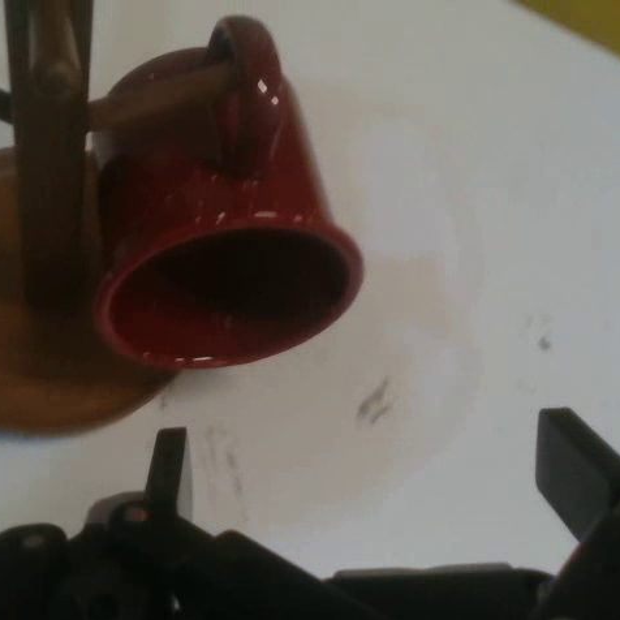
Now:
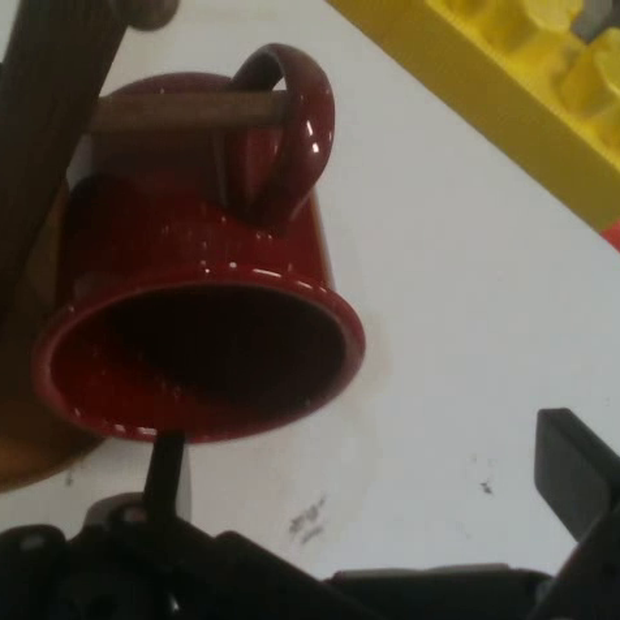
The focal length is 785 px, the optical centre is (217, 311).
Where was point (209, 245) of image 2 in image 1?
[203, 202]
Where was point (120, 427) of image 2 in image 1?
[182, 357]
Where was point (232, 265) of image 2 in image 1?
[222, 215]
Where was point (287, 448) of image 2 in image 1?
[347, 345]
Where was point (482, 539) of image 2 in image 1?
[546, 392]
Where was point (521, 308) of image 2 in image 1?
[566, 168]
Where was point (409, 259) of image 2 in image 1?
[444, 147]
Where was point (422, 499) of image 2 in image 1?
[482, 366]
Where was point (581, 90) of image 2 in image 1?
out of view
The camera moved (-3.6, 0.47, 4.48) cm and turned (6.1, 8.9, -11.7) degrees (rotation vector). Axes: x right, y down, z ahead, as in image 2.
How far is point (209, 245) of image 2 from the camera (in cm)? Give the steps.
In image 1: (203, 202)
Lens distortion: small
Corrected for the turn = (203, 202) rotated by (-6.1, -8.9, 11.7) degrees = (95, 272)
Shift in x = 95 − 209 = -114 px
Pixels from centre = 95 − 217 = -122 px
Depth = (focal length × move right − pixels from centre × move ahead) ÷ shift = (785 × (-3.6) − (-122) × 4.48) ÷ (-114) = (-2826 − (-546.56)) ÷ (-114) = -2279.44 ÷ (-114) = 20.0 cm
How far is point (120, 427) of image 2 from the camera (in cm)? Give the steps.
In image 1: (182, 357)
Lens distortion: small
Corrected for the turn = (182, 357) rotated by (-6.1, -8.9, 11.7) degrees = (40, 422)
Shift in x = 40 − 120 = -80 px
Pixels from centre = 40 − 217 = -177 px
Depth = (focal length × move right − pixels from centre × move ahead) ÷ shift = (785 × (-3.6) − (-177) × 4.48) ÷ (-80) = (-2826 − (-792.96)) ÷ (-80) = -2033.04 ÷ (-80) = 25.4 cm
